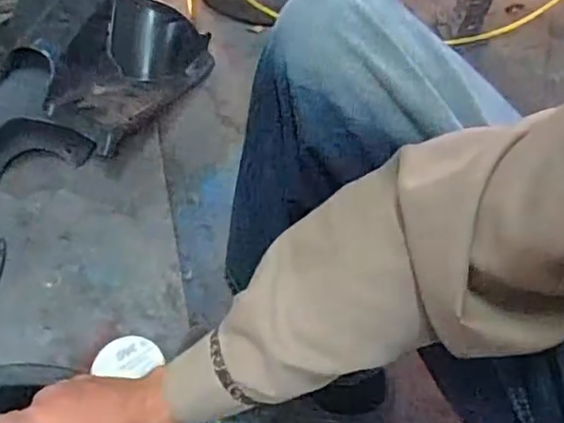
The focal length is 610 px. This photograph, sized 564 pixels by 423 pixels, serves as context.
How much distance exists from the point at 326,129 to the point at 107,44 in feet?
2.17

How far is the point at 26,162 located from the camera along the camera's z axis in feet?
3.08

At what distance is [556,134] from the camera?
1.123ft

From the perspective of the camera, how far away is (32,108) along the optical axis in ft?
3.16

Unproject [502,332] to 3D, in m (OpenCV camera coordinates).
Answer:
(0.133, 0.072, 0.378)

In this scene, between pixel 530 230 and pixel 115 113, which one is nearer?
pixel 530 230

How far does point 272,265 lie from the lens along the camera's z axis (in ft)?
1.42

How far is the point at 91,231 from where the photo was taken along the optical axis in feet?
2.98

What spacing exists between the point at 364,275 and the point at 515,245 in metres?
0.10

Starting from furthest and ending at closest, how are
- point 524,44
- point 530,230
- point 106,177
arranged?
point 524,44
point 106,177
point 530,230

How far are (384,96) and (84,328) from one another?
57.7 cm

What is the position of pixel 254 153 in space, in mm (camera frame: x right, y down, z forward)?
(-23, -49, 507)

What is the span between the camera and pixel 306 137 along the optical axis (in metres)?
0.46

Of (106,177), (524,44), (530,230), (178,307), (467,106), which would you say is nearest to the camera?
(530,230)

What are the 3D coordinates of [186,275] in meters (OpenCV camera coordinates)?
(-0.142, 0.094, 0.909)

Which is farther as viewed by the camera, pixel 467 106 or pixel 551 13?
pixel 551 13

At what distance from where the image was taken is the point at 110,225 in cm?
90.8

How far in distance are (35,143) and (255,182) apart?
0.54 meters

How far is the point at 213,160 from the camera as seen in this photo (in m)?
1.00

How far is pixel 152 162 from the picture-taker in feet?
3.17

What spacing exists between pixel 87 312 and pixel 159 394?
416 mm

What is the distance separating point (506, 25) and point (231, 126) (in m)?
0.57

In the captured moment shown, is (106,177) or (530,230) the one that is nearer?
(530,230)
